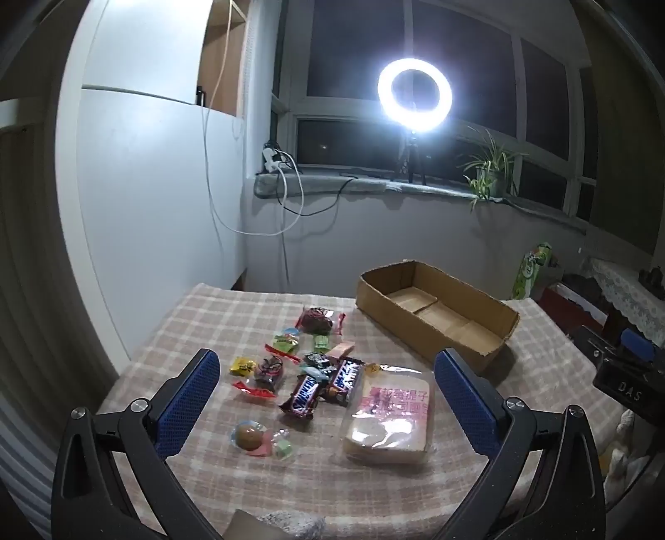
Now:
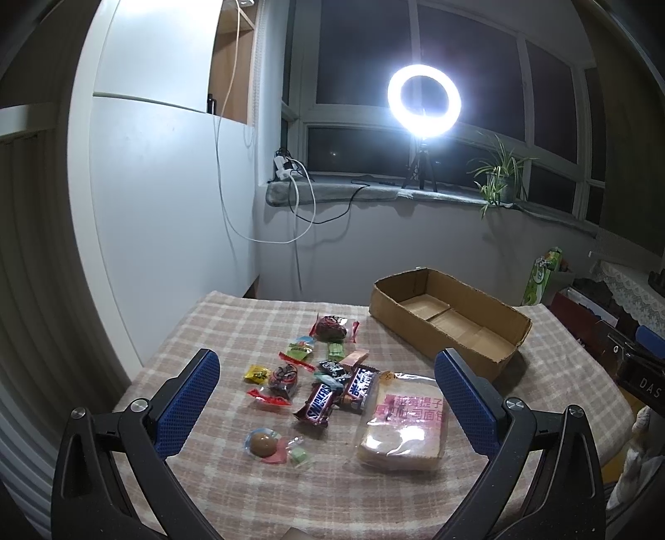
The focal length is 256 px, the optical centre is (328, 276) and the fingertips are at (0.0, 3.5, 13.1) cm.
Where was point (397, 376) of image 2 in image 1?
[382, 369]
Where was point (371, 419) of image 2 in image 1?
[356, 412]
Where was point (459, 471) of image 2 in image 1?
[445, 464]
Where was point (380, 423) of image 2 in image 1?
[365, 415]
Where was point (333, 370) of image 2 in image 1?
[319, 362]
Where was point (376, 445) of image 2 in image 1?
[362, 437]
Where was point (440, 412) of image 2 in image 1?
[426, 405]
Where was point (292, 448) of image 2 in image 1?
[278, 441]
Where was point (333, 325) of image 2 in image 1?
[319, 317]
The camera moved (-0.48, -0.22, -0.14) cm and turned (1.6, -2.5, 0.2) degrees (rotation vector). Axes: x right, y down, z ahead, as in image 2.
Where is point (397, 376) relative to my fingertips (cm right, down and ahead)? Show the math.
Match in image 1: (382, 369)
Lens distortion: small
Without the rotation = (382, 369) rotated by (-1.6, 2.5, -0.2) degrees = (395, 378)
Parallax in x = 395 − 397 = -2 px, too small to triangulate
Depth ≈ 27.5 cm
Right of the camera ≈ 8.0 cm
Down from the camera ≈ 11.8 cm
Offset = (right, down, depth) − fingertips = (8.0, 11.8, 27.5) − (0.0, 3.5, 13.1) = (8.0, 8.3, 14.4) cm
If I closed now, would that point be between the fingertips? no
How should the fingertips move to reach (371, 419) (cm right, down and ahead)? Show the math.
Match in image 1: (356, 412)
Lens distortion: too large to triangulate
Depth ≈ 23.0 cm
Right of the camera ≈ 4.5 cm
Down from the camera ≈ 14.7 cm
Offset = (right, down, depth) − fingertips = (4.5, 14.7, 23.0) − (0.0, 3.5, 13.1) = (4.5, 11.2, 9.9) cm
If I closed now, would that point be between the fingertips? no
